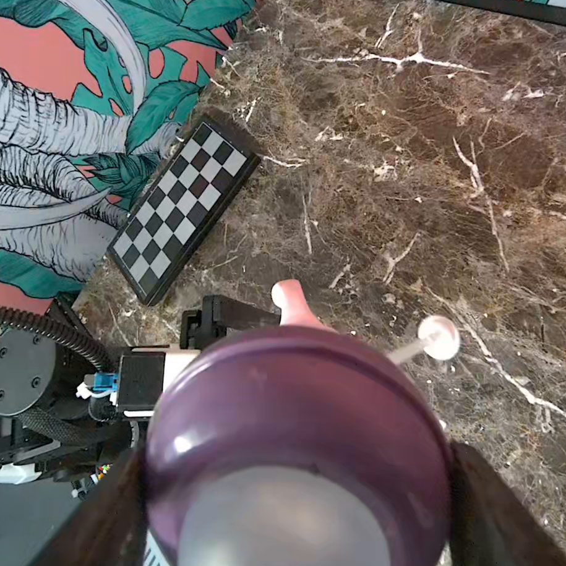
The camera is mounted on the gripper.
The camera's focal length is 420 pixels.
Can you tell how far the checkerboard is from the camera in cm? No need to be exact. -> 67 centimeters
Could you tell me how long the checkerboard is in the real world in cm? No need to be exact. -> 27 centimeters
